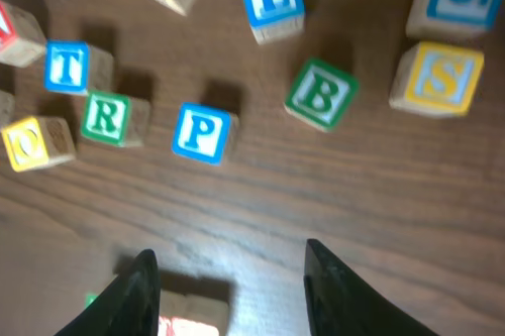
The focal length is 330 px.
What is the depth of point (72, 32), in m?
0.238
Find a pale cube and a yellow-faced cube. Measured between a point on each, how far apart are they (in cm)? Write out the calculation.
Pale cube: pixel (192, 311), depth ≈ 21.1 cm
Yellow-faced cube: pixel (28, 143), depth ≈ 21.6 cm
Difference across the image ≈ 15.4 cm
Depth difference = 21.6 - 21.1 = 0.5 cm
Straight-line distance = √(difference across the image² + depth difference²) = √(15.4² + 0.5²) = 15.4 cm
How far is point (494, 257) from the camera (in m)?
0.187
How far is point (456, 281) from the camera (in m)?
0.192
